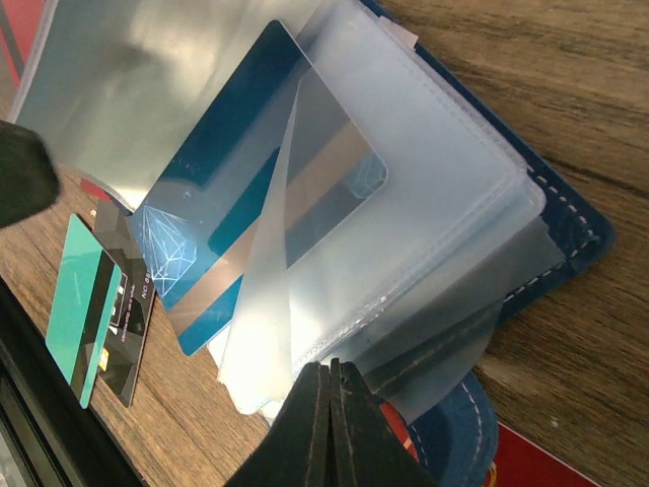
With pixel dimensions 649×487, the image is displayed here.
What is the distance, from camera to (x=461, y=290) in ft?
0.261

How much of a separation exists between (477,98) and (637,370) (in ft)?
0.202

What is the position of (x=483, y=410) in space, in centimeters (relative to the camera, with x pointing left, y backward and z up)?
(-3.5, -8.6, -3.6)

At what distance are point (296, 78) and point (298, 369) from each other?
71 mm

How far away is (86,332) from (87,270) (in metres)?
0.031

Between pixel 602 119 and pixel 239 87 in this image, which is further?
pixel 239 87

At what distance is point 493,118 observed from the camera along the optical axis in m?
0.084

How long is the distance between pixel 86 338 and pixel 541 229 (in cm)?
20.5

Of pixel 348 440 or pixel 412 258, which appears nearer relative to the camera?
pixel 348 440

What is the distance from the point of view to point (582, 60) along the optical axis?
0.246 feet

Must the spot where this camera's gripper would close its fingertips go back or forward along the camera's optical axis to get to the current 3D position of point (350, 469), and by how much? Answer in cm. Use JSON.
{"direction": "back", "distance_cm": 4.2}

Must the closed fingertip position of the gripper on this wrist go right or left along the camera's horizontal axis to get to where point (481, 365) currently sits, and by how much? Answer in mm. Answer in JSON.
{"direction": "right", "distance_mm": 34}

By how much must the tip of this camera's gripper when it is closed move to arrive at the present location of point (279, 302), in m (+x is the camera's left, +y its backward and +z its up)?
(0.012, -0.004, 0.019)

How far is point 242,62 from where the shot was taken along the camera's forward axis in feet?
0.344

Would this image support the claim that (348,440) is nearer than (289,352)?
Yes

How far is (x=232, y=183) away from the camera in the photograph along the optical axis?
4.26 inches

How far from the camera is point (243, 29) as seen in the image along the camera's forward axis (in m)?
0.105

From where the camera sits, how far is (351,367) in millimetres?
87

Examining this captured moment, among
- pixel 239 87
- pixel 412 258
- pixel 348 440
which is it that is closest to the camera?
pixel 348 440

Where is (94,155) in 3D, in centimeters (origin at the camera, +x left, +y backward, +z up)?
(7.0, -12.1, 2.7)

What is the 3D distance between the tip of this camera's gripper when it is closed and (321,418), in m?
0.028

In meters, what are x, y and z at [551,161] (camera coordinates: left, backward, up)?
(-0.046, -0.079, 0.016)

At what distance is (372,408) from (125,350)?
0.469ft

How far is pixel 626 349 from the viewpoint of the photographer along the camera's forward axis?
7.3 cm

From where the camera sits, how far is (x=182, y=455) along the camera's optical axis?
0.507 ft

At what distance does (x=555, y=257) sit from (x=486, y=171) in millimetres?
20

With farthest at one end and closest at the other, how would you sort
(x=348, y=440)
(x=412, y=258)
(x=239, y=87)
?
1. (x=239, y=87)
2. (x=412, y=258)
3. (x=348, y=440)
